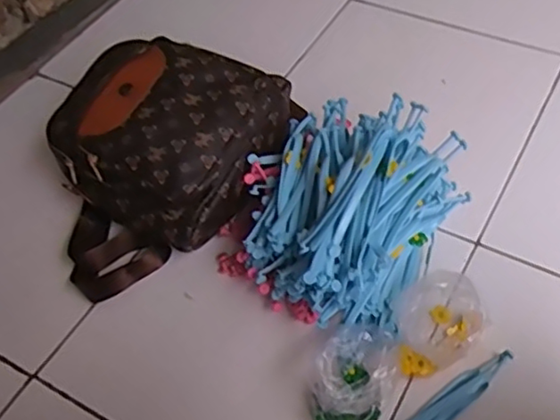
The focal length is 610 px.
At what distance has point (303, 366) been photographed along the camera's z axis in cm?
68.7

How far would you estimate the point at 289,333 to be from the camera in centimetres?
72.7

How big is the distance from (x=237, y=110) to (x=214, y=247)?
0.585 feet

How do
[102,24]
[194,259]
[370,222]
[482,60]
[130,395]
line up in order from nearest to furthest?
1. [370,222]
2. [130,395]
3. [194,259]
4. [482,60]
5. [102,24]

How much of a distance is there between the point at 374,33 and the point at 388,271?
504mm

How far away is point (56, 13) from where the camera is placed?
3.476 ft

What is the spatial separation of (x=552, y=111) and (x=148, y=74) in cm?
56.7

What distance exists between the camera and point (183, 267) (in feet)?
2.601

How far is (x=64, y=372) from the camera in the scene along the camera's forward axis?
2.456 ft

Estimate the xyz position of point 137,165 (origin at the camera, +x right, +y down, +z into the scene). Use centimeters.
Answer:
(-16.7, -5.3, 75.5)

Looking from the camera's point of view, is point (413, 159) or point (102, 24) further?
point (102, 24)

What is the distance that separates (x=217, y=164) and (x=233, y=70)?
0.429ft

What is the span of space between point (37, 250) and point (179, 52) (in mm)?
396

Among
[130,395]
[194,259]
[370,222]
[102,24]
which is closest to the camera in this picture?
[370,222]

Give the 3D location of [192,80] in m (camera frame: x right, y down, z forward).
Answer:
(-0.107, -0.160, 0.778)

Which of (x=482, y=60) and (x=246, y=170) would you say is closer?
(x=246, y=170)

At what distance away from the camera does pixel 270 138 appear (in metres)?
0.804

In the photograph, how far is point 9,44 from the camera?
40.00 inches

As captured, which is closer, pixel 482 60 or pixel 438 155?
pixel 438 155

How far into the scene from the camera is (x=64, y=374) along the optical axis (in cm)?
74.7

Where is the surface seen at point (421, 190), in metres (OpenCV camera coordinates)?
(0.160, -0.022, 0.682)

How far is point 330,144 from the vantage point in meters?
0.720

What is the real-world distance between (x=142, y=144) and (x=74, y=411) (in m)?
0.312
